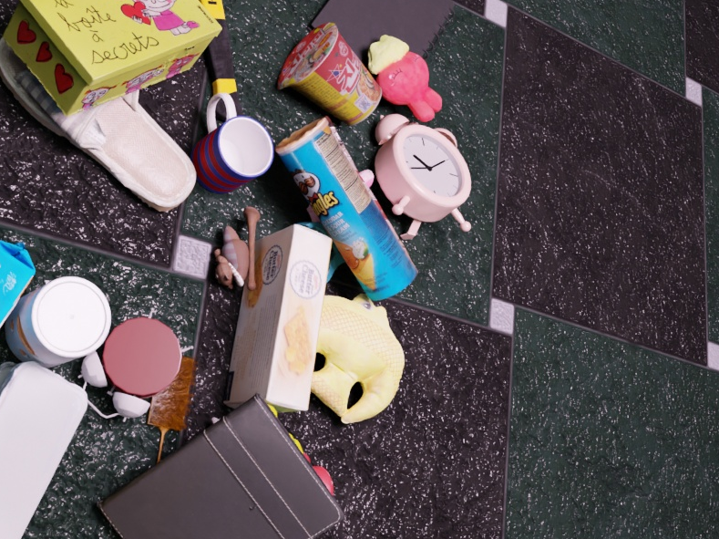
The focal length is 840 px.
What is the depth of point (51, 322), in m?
0.807
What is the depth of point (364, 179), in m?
1.071
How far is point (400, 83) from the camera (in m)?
1.137
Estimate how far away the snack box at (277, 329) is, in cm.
97.4
